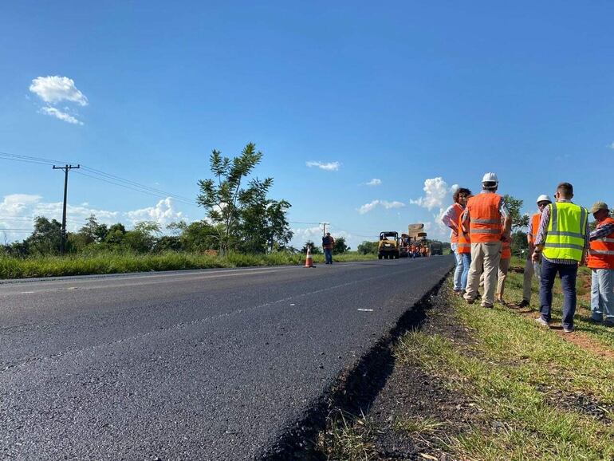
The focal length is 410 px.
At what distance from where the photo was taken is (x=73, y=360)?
2.95 m

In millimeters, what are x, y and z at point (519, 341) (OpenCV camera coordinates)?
(2146, 1123, 4137)

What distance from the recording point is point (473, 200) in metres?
6.66

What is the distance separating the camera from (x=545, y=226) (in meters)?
5.41

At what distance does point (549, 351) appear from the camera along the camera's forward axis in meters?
3.77

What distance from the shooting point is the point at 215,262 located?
19.1 m

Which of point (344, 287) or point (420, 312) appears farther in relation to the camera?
point (344, 287)

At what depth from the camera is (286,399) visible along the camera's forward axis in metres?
2.36

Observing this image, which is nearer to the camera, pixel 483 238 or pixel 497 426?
pixel 497 426

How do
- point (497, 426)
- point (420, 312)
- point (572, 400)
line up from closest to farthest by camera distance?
point (497, 426) → point (572, 400) → point (420, 312)

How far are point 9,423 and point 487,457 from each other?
2.22m

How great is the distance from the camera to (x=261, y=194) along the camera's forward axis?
2467 centimetres

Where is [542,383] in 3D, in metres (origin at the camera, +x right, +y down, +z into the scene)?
(1.72, 1.12, 2.99)

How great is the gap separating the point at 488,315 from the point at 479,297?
240cm

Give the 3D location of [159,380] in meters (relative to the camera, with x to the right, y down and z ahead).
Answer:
(-0.93, 0.95, 2.59)

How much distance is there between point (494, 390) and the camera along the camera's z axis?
2734mm

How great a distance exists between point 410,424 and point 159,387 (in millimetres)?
1472

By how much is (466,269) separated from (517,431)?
19.2 ft

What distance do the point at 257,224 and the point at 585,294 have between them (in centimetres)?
1755

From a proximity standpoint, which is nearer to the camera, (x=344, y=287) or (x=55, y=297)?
(x=55, y=297)

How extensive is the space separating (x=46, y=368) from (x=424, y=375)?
8.77 ft

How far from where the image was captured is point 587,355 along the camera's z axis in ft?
12.3

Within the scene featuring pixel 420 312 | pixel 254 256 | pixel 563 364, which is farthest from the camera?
pixel 254 256
